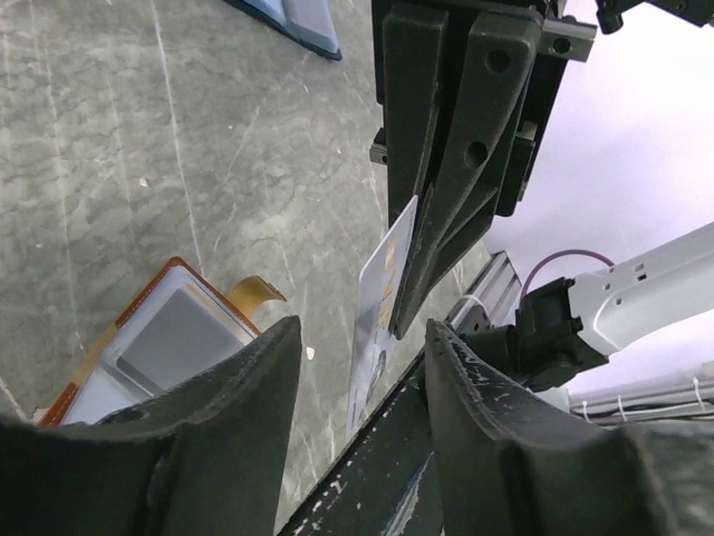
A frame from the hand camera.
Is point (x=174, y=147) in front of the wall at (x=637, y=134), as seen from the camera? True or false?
True
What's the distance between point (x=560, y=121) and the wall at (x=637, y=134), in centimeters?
10.0
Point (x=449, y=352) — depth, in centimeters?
11.0
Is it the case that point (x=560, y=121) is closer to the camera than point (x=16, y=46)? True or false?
False
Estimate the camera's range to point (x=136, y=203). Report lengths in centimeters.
29.1
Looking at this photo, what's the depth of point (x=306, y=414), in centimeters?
33.8
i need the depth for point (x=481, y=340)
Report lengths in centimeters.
49.7
